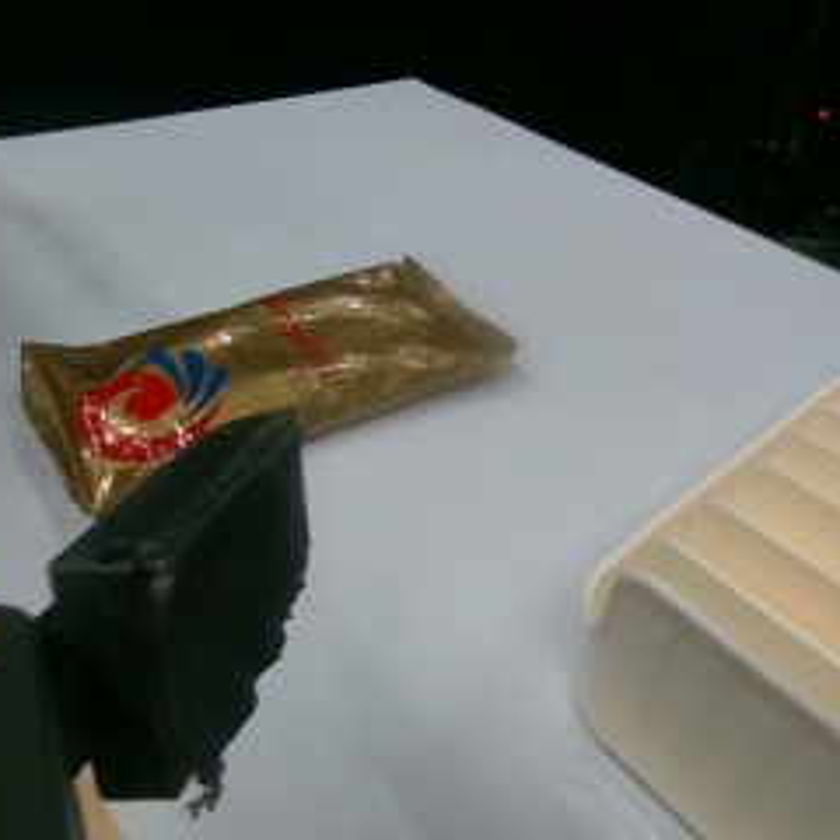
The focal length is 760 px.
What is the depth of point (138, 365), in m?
0.310
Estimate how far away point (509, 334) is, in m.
0.406
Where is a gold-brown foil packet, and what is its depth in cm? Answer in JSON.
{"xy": [362, 341], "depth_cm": 34.6}
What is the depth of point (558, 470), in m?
0.328
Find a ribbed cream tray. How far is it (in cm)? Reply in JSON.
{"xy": [775, 701], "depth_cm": 15.8}
